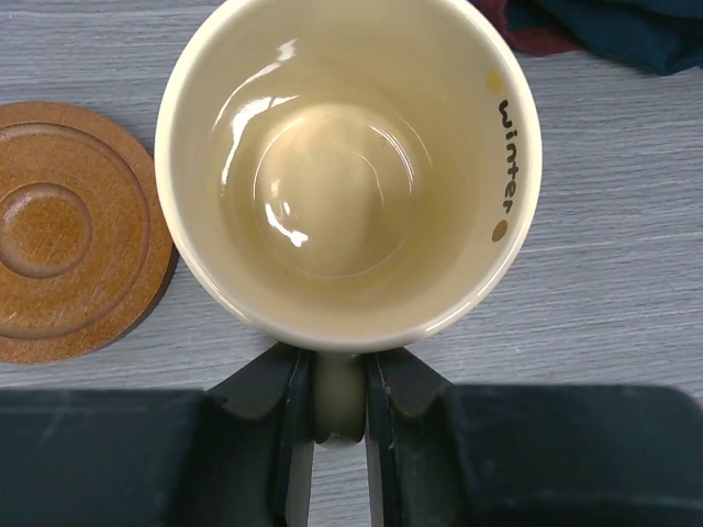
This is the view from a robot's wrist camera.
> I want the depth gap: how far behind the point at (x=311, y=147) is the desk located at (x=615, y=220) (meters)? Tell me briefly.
Roughly 0.073 m farther from the camera.
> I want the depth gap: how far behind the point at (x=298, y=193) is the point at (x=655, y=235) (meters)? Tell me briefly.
Roughly 0.073 m farther from the camera.
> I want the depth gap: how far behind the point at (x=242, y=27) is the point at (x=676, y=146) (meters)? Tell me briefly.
Roughly 0.118 m farther from the camera.
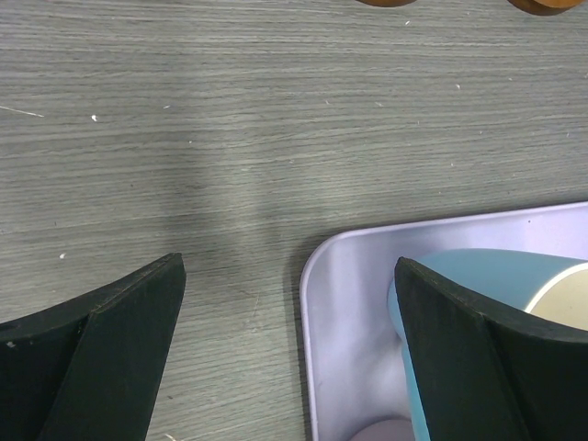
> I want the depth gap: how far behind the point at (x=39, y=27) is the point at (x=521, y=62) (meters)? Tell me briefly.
Roughly 0.078 m farther from the camera.
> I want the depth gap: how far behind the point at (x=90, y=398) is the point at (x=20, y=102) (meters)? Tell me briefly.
Roughly 0.094 m farther from the camera.
